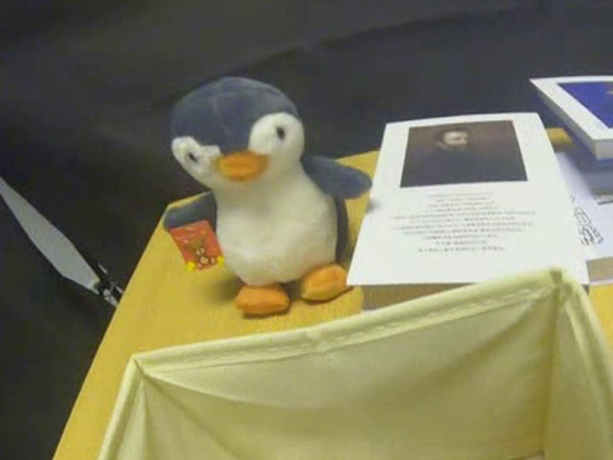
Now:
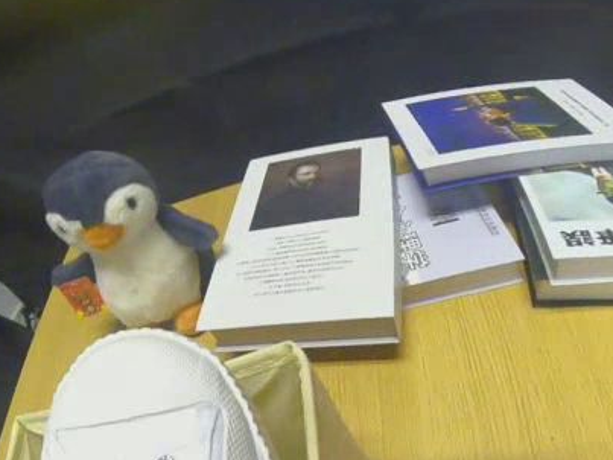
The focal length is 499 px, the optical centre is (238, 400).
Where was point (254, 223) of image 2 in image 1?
[405, 181]
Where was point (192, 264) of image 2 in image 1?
[333, 218]
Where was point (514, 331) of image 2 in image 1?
out of view
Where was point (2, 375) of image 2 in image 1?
[78, 343]
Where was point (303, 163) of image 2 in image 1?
[450, 129]
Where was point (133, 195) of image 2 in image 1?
[282, 125]
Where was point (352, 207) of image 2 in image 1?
[517, 173]
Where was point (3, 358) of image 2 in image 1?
[80, 326]
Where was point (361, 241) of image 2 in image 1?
[536, 205]
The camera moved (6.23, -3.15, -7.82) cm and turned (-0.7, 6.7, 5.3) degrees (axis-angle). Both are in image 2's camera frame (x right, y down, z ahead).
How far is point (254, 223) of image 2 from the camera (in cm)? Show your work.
Same point in image 1: (405, 181)
Lens distortion: too large to triangulate
Depth by eye ≈ 45.5 cm
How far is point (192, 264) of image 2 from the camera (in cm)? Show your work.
Same point in image 1: (333, 218)
Lens distortion: too large to triangulate
Depth by eye ≈ 46.2 cm
